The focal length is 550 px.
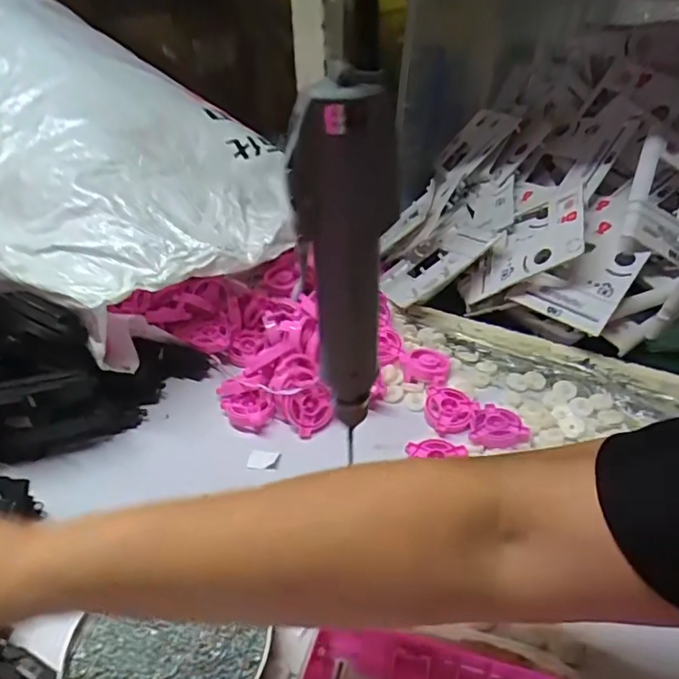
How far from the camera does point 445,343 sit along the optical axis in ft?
2.112

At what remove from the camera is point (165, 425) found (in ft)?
1.854

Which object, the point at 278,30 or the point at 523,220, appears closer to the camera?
the point at 523,220

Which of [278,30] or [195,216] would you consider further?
[278,30]

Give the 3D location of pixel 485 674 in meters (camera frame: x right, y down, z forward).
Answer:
(0.089, 0.203, 0.334)

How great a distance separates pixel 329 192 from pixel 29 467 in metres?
0.453

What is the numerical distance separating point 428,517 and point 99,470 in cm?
37.7

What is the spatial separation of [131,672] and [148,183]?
18.90 inches

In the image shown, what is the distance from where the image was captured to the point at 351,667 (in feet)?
1.127

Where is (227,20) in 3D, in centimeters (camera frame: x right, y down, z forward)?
(-19.1, -54.3, 93.5)

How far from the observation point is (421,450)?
512 mm

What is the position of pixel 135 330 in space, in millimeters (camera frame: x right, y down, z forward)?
(-219, -10, 589)

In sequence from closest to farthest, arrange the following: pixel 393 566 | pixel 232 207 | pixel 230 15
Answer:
pixel 393 566 → pixel 232 207 → pixel 230 15

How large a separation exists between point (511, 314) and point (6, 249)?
0.556 m

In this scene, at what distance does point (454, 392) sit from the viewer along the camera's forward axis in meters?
0.566

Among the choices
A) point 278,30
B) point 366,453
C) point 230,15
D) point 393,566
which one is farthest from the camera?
point 230,15

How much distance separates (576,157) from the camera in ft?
2.285

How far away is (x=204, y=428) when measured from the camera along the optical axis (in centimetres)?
56.0

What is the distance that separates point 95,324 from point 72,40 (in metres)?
0.444

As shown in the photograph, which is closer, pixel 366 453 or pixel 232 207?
pixel 366 453

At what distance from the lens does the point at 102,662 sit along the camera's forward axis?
368mm

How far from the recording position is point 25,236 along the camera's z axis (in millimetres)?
571

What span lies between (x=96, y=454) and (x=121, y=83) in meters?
0.485
